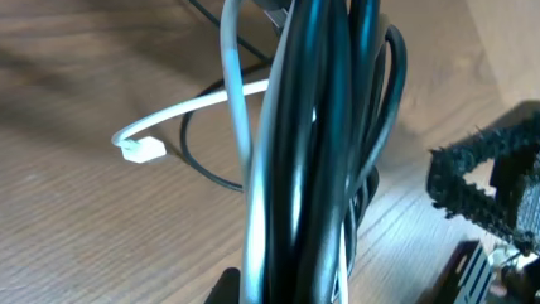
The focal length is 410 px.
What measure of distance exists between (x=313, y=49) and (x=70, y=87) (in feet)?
0.79

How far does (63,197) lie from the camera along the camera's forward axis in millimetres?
247

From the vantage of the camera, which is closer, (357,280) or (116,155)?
(116,155)

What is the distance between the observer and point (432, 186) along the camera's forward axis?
142 mm

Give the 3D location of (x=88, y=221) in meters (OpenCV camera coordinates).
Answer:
(-0.112, 0.043, 0.253)

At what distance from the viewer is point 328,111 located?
0.209 feet

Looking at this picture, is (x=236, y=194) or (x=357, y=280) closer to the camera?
(x=236, y=194)

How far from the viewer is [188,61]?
0.33 meters

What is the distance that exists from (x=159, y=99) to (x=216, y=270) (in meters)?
0.13

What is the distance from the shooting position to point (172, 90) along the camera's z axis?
312 millimetres

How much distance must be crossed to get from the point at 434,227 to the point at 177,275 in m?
0.37

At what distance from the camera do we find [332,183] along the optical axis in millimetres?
61

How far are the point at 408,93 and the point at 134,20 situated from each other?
38.4 centimetres

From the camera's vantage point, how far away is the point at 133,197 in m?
0.28

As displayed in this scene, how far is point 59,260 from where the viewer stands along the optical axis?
0.24m

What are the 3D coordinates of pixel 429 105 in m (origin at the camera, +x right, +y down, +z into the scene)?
(0.232, -0.068, 0.592)

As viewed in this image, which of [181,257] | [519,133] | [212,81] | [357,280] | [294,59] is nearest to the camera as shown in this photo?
[294,59]

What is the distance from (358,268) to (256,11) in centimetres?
27.2

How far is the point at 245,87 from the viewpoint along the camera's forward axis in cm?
35.9

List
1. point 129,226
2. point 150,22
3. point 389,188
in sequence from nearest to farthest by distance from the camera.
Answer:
point 129,226 < point 150,22 < point 389,188

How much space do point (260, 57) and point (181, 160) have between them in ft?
0.44

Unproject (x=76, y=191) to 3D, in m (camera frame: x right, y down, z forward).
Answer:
(-0.119, 0.024, 0.252)

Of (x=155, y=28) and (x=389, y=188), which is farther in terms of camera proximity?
(x=389, y=188)
